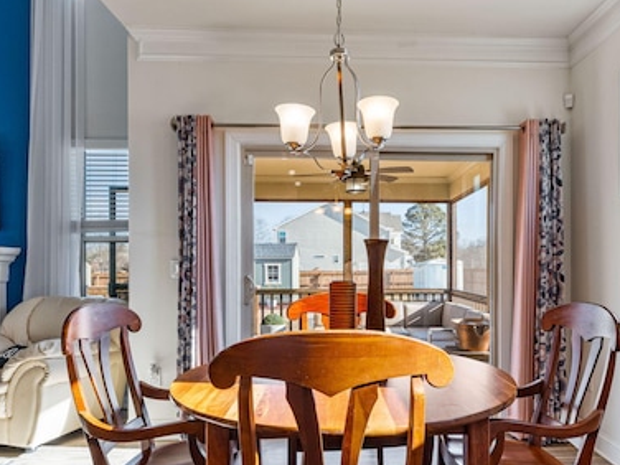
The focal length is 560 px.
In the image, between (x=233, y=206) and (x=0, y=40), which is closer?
(x=233, y=206)

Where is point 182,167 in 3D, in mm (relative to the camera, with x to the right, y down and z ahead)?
(-823, -421, 3777)

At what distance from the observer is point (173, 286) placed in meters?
3.94

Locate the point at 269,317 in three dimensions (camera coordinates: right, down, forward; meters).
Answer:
(-0.29, 0.63, 4.18)

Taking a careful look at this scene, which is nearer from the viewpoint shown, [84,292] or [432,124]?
[432,124]

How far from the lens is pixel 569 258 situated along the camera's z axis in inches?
148

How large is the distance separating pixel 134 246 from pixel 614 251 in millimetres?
3105

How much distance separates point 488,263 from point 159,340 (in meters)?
2.38

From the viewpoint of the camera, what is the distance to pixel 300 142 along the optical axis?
93.4 inches

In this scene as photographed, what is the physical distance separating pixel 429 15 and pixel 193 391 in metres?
2.78

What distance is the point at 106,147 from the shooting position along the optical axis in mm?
4889

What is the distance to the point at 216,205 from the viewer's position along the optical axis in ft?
12.7

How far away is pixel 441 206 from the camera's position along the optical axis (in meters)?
4.28

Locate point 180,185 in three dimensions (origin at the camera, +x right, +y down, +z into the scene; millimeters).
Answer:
(-836, -303, 3783)

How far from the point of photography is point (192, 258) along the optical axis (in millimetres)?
3745

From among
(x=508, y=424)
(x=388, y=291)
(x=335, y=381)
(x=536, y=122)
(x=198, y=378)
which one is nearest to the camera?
(x=335, y=381)

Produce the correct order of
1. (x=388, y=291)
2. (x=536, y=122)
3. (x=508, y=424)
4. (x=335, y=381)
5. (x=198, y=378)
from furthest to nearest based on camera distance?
1. (x=388, y=291)
2. (x=536, y=122)
3. (x=198, y=378)
4. (x=508, y=424)
5. (x=335, y=381)

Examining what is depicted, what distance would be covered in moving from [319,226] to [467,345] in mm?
1478

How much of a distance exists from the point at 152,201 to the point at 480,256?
238cm

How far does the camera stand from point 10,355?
12.9ft

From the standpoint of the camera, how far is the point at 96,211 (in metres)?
4.91

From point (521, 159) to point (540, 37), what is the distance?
34.0 inches

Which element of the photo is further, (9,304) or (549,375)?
(9,304)
